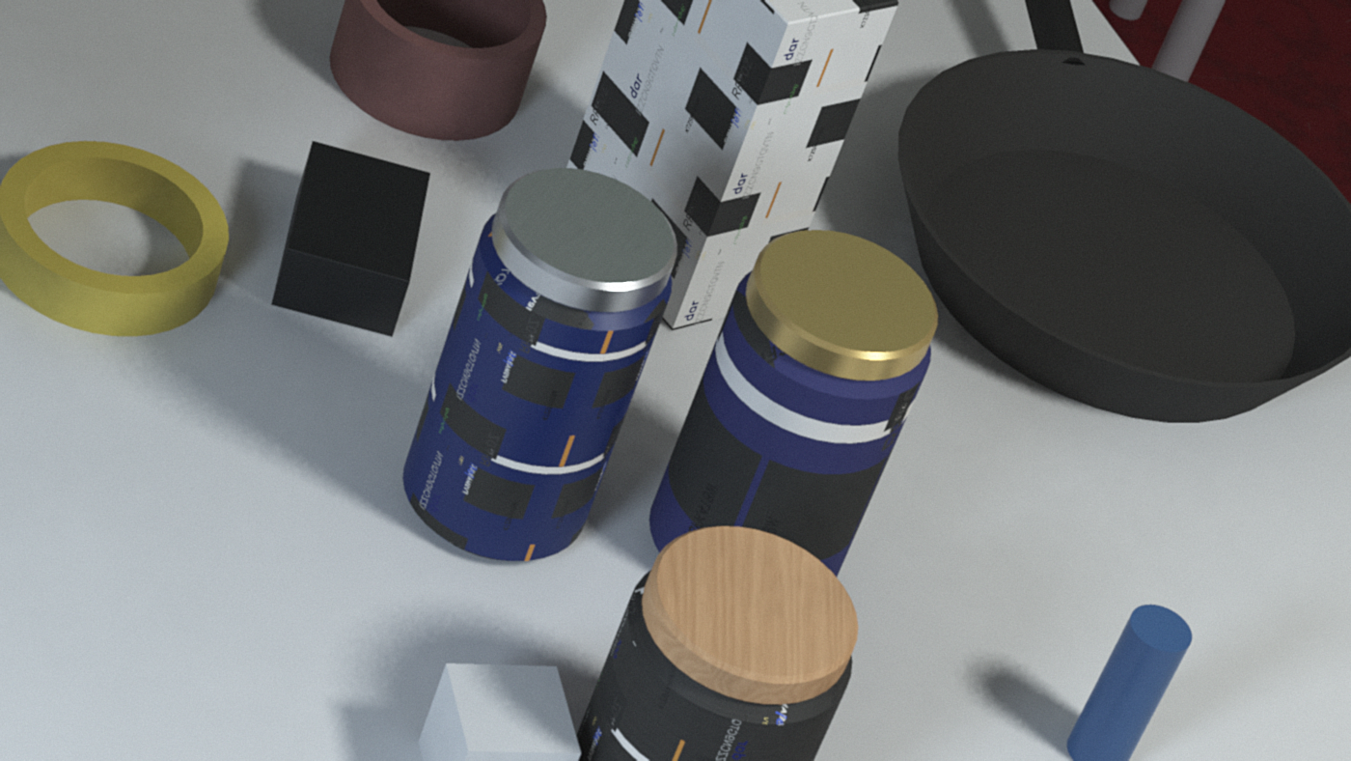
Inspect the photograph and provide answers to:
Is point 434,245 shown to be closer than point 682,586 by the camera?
No

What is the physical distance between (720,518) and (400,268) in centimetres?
18.8

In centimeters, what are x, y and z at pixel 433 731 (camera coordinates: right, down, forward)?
(-9.2, 13.3, 149.2)

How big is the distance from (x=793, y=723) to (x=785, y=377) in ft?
0.52

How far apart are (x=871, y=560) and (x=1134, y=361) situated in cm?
21.5

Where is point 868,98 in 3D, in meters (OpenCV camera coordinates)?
(0.095, -0.137, 1.917)

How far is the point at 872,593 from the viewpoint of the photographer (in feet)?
5.41

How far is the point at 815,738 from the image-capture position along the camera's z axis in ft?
4.80

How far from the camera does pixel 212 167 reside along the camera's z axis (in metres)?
1.73

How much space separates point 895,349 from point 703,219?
0.20 metres

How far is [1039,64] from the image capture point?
1908 millimetres

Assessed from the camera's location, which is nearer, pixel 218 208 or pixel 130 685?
pixel 130 685

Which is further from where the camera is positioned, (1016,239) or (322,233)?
(1016,239)

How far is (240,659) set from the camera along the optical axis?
1515mm

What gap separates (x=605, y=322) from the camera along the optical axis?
4.964 ft

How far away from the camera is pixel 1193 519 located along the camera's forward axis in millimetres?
1746

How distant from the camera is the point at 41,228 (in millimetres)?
1670
